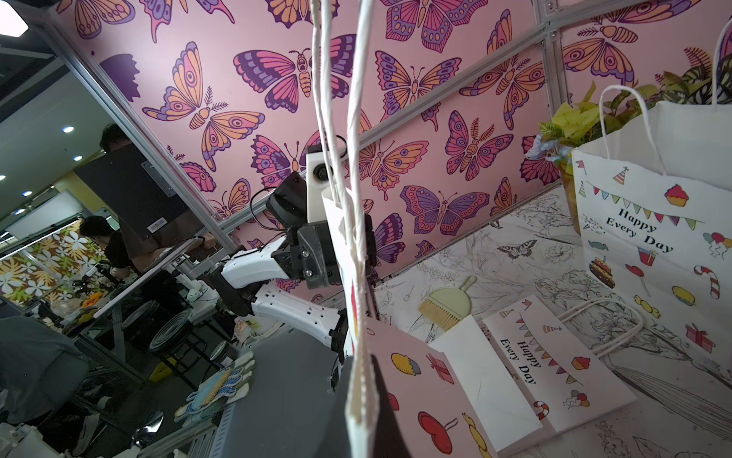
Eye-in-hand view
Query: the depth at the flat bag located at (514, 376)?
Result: It's 18.0 inches away.
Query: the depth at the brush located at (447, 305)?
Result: It's 25.3 inches away.
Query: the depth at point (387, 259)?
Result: It's 34.9 inches away.
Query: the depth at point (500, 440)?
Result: It's 15.4 inches away.
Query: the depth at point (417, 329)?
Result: It's 24.9 inches away.
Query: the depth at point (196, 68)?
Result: It's 24.6 inches away.
